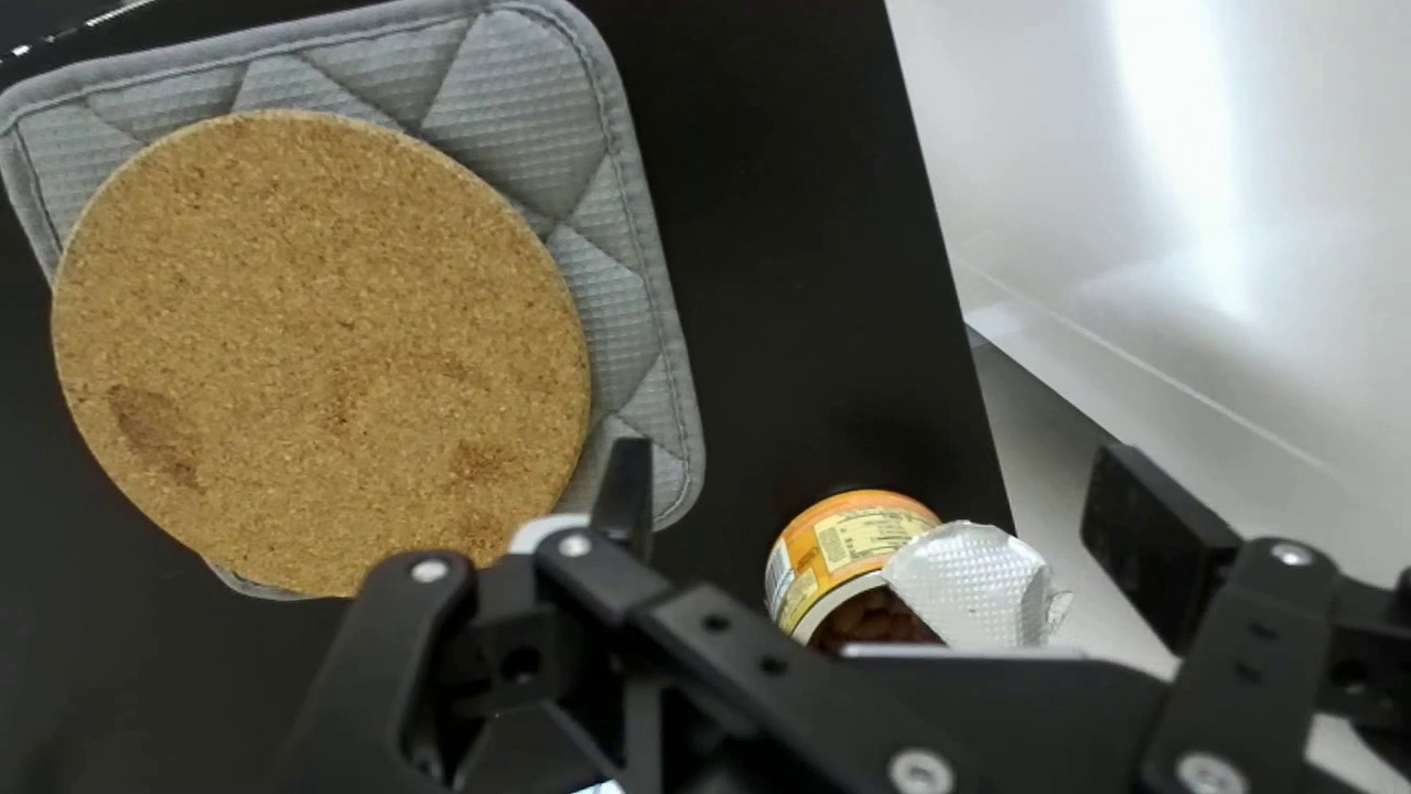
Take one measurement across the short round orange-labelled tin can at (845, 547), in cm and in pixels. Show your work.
True size ~ 7.3 cm
Edge pixels: (767, 604), (912, 499)
Apparent size = sqrt((912 - 767)**2 + (604 - 499)**2) = 179 px
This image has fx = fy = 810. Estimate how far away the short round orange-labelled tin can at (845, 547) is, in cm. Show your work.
Distance = focal length * true size / apparent size = 810 * 7.3 / 179 = 33.0 cm
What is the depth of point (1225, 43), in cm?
30.2
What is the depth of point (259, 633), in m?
0.339
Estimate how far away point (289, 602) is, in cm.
33.5
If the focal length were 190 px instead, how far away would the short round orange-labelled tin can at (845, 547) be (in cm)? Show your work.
Distance = focal length * true size / apparent size = 190 * 7.3 / 179 = 7.7 cm
